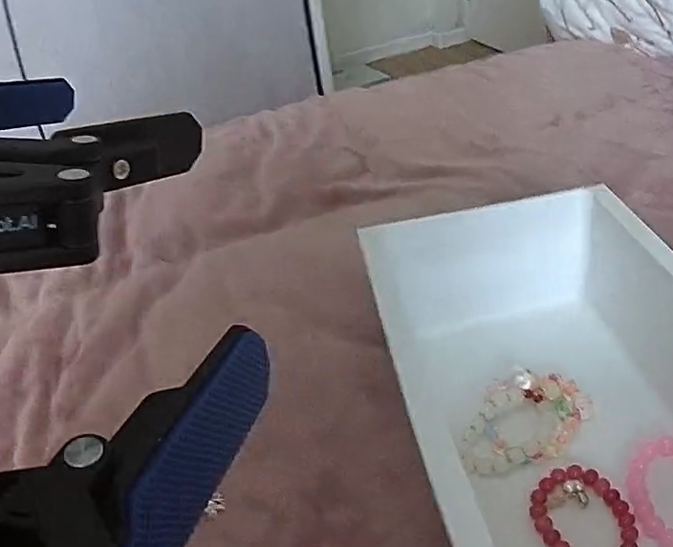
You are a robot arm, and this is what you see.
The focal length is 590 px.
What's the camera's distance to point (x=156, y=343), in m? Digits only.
0.461

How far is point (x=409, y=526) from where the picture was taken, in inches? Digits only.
12.5

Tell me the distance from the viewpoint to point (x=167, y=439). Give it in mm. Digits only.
88

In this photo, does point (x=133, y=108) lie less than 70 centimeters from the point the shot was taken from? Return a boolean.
false

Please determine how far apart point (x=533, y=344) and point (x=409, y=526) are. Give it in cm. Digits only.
17.3

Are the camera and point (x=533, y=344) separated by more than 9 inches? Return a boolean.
true

